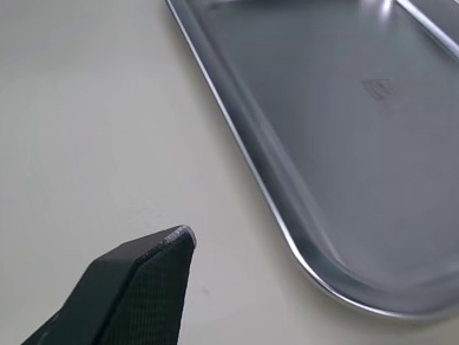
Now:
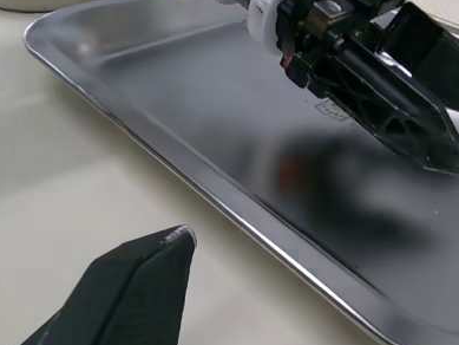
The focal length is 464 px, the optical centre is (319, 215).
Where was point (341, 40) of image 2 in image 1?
moved
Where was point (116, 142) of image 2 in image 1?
[198, 71]
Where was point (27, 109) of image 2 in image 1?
[146, 30]
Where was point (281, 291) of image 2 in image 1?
[267, 212]
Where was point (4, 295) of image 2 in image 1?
[88, 158]
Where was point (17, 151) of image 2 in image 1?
[128, 61]
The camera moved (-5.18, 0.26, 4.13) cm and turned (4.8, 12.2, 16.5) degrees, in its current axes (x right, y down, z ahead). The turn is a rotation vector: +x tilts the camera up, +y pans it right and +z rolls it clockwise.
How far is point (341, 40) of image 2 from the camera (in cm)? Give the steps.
Match in image 1: it moved, so can't triangulate
Depth by eye: about 18.1 cm
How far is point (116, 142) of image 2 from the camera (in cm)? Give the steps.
Match in image 1: (198, 71)
Lens distortion: small
With the camera's turn undone = (198, 71) rotated by (-4.8, -12.2, -16.5) degrees = (55, 159)
Disparity in x = 55 - 116 = -61 px
Pixels from centre = 55 - 319 = -264 px
Depth = (focal length * move right - pixels from centre * move ahead) / disparity = (464 * (-5.18) - (-264) * 4.13) / (-61) = (-2403.52 - (-1090.32)) / (-61) = -1313.2 / (-61) = 21.5 cm
